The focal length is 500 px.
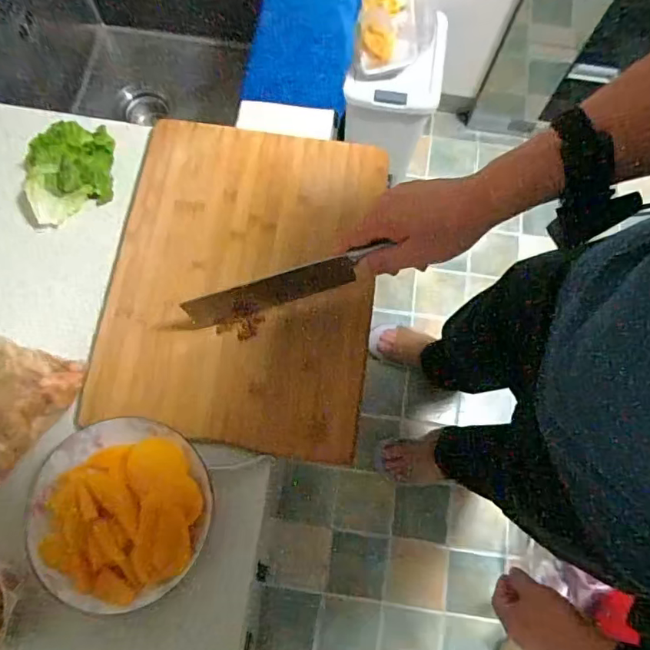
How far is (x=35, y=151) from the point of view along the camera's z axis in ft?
1.947

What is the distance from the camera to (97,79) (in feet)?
2.883

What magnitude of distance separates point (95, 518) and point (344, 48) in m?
0.685

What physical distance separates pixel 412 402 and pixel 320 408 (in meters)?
0.872

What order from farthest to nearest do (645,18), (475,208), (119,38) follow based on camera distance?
(645,18), (119,38), (475,208)

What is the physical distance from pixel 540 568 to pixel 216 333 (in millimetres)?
1063

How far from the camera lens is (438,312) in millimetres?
1470

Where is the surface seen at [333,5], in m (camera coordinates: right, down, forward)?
(0.012, -0.451, 0.702)

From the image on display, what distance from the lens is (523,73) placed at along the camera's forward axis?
162.4 cm

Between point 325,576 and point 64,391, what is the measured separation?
0.959 meters

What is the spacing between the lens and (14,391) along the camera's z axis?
0.494m

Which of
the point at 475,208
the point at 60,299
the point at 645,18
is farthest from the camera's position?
the point at 645,18

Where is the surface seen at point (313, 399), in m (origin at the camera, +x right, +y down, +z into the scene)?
(-0.012, 0.082, 0.546)

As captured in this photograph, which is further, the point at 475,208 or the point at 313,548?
the point at 313,548

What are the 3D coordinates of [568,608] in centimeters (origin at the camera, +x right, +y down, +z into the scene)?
(25.8, 30.1, 52.5)

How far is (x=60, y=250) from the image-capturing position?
0.592 metres

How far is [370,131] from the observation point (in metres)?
1.220

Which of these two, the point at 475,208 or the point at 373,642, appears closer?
the point at 475,208

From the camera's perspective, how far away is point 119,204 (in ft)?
2.009

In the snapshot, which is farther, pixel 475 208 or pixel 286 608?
pixel 286 608

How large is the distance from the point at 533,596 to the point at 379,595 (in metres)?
0.781

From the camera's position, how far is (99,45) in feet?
2.917

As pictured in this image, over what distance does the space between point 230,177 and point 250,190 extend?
28 millimetres
